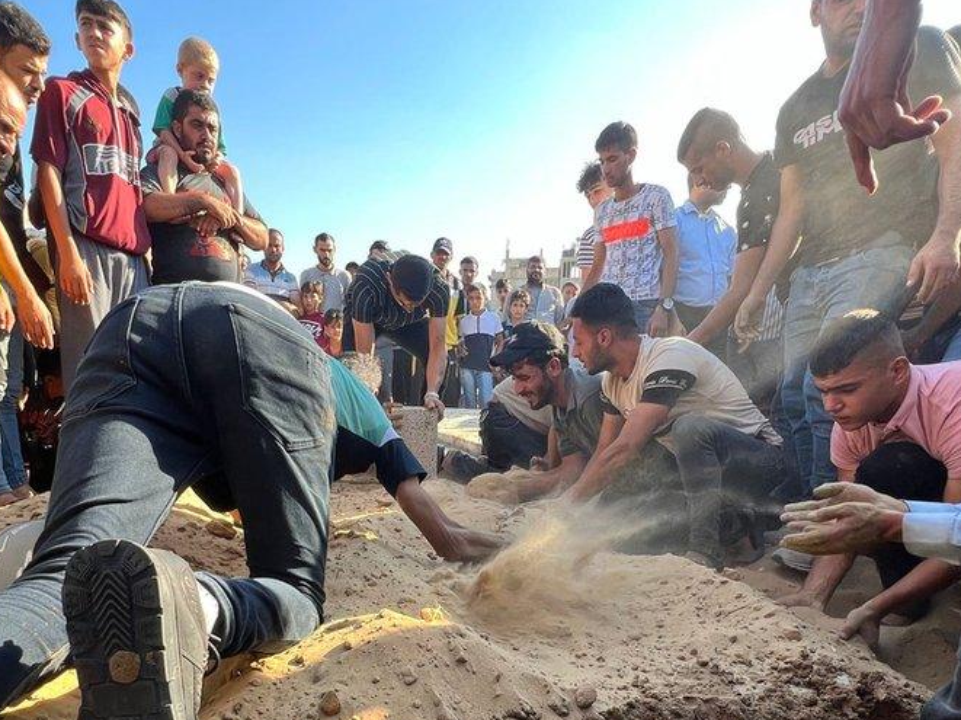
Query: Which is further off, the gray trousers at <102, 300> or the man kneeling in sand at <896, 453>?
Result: the gray trousers
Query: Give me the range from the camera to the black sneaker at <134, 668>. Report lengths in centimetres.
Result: 99.1 cm
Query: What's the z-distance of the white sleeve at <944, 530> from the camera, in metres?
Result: 1.569 m
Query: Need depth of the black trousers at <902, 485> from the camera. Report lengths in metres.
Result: 1.973 m
